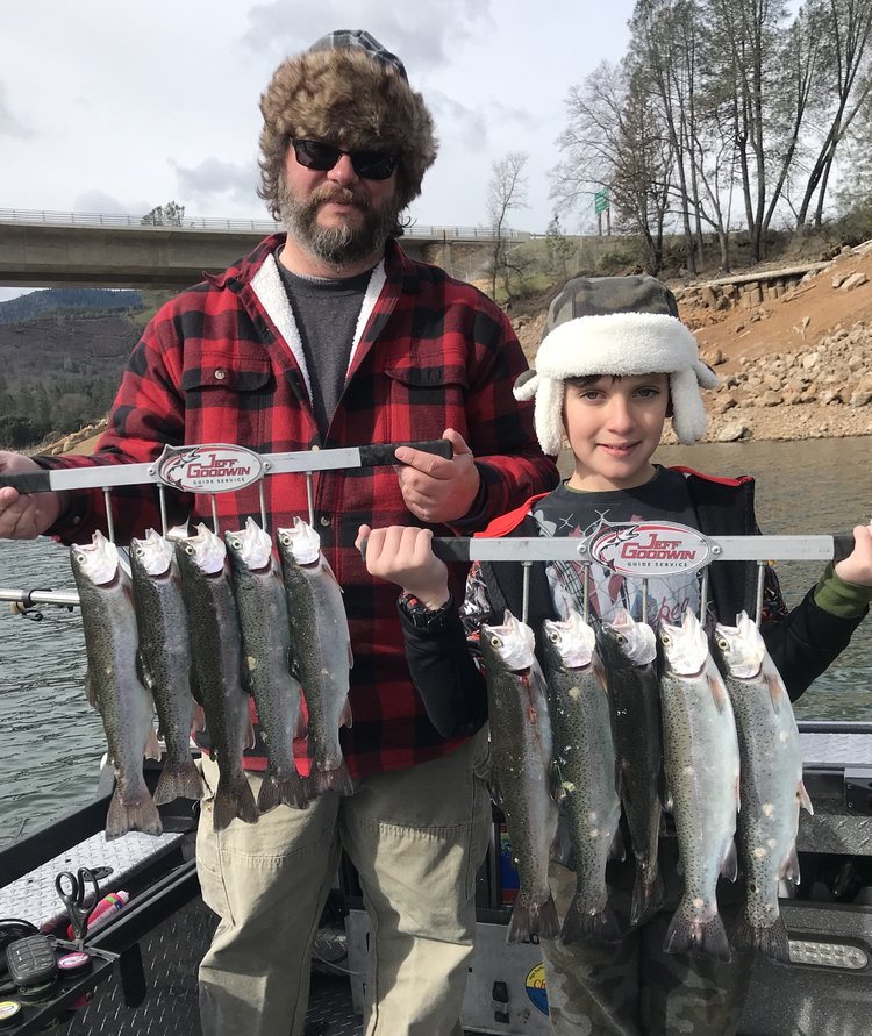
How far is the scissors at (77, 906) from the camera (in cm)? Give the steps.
Edge pixels: (60, 872), (83, 944)
Physical size parallel to the image plane ≈ 26.8 cm
Size in the image = √((83 - 60)² + (944 - 872)²) = 76 px
Focal length ≈ 870 px
Distance from the camera = focal length × physical size / size in the image = 870 × 26.8 / 76 = 306.8 cm
